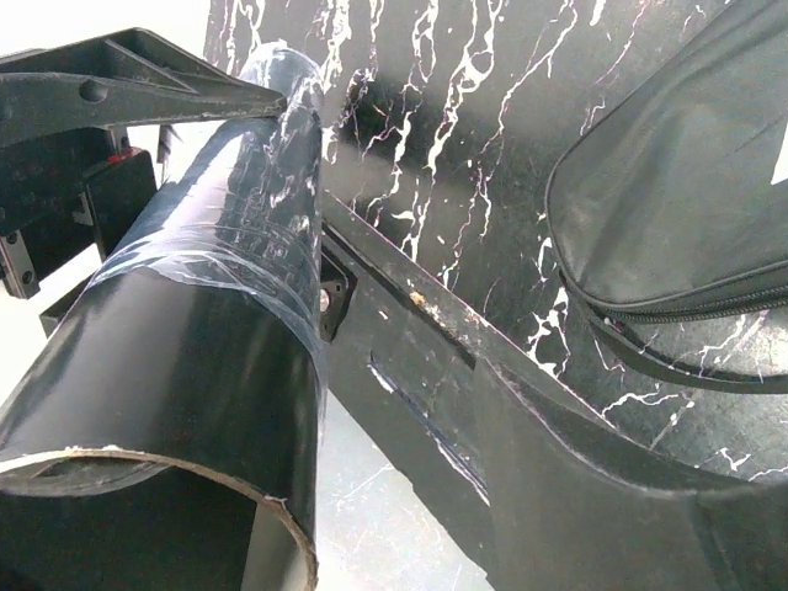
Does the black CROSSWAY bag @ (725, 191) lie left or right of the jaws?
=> Hmm, right.
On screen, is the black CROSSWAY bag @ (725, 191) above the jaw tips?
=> Yes.
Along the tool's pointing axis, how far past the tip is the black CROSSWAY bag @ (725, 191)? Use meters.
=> Looks like 0.096 m.
